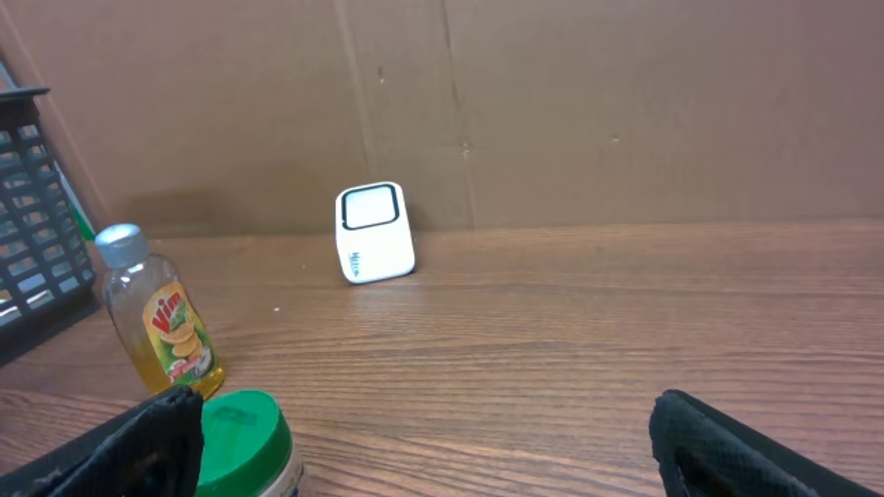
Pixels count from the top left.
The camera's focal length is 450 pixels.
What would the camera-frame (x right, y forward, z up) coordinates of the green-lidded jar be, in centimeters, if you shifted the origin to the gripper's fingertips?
(-9.3, 13.1, -7.7)
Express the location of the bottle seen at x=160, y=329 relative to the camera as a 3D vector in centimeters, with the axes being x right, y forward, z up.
(-22.9, 36.8, -6.8)
